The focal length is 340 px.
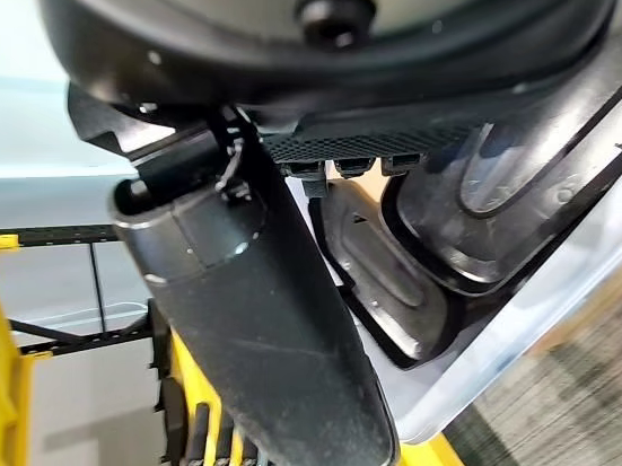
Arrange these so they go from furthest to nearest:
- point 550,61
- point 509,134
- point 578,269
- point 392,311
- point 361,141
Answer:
point 392,311
point 509,134
point 578,269
point 361,141
point 550,61

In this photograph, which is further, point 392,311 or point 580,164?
point 392,311

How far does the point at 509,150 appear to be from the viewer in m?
0.270

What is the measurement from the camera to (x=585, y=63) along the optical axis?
58mm

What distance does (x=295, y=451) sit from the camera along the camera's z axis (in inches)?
3.27

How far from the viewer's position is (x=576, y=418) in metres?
0.572

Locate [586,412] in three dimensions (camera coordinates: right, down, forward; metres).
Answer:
(0.464, 0.303, 0.558)

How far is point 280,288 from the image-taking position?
66 mm

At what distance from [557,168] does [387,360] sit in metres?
0.273

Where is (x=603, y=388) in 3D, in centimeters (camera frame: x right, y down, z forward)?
(47.2, 25.2, 53.5)

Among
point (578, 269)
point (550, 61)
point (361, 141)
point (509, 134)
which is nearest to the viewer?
point (550, 61)

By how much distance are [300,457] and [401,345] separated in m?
0.346

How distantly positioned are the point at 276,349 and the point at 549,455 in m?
0.810

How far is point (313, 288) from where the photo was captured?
0.234 ft

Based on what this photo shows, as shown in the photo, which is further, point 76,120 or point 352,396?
point 352,396

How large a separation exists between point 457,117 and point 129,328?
122.3cm

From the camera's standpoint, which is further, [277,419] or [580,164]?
[580,164]

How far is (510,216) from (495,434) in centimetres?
66.4

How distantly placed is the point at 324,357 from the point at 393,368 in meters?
0.367

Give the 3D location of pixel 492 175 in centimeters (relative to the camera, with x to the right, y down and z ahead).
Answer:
(15.0, -4.7, 28.2)

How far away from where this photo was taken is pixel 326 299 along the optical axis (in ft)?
0.243

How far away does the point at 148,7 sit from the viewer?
0.044 m

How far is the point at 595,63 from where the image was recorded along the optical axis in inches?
8.81
